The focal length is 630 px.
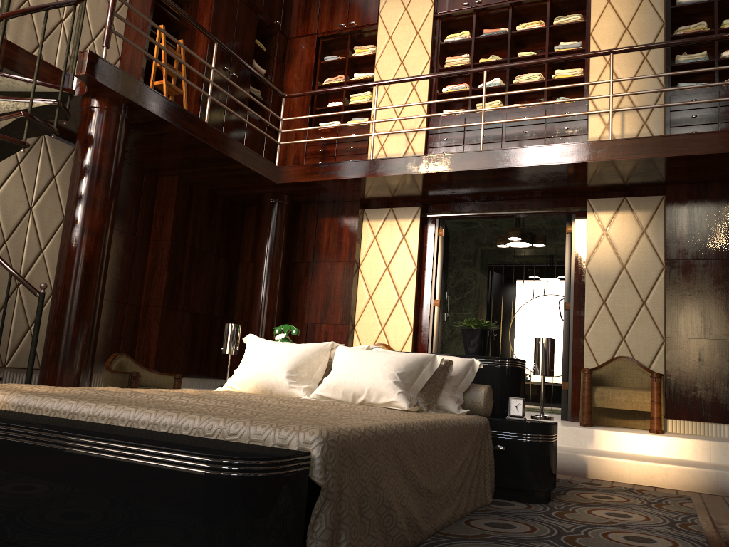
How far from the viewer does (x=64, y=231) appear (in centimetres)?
408

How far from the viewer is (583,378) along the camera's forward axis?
4663mm

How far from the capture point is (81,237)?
4.04 metres

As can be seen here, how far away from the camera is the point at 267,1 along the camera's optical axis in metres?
6.69

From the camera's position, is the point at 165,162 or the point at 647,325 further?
the point at 165,162

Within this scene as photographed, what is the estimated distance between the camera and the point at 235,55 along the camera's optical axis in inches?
209

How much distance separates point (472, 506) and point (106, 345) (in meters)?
3.86

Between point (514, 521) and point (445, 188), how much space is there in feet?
11.8

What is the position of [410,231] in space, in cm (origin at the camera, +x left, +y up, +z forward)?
(-44, 40, 600)

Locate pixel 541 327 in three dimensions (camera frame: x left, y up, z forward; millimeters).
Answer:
(-2020, -622, 7209)

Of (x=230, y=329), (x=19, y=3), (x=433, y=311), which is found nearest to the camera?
(x=230, y=329)

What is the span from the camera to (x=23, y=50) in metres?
3.96

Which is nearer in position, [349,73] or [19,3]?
[19,3]

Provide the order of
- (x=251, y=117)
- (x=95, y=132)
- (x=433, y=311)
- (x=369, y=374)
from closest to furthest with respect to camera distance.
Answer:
(x=369, y=374) → (x=95, y=132) → (x=433, y=311) → (x=251, y=117)

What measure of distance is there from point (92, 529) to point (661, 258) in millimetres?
4765

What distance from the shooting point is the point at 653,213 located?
5128 mm

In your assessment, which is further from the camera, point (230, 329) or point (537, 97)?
point (537, 97)

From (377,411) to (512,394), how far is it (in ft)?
3.62

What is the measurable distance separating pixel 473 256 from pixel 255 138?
9.21 feet

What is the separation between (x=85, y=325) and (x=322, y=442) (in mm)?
3039

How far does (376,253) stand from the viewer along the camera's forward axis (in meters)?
6.10

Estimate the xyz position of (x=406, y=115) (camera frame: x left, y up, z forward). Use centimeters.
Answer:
(-42, 156, 623)

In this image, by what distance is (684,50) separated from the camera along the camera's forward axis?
5.61m
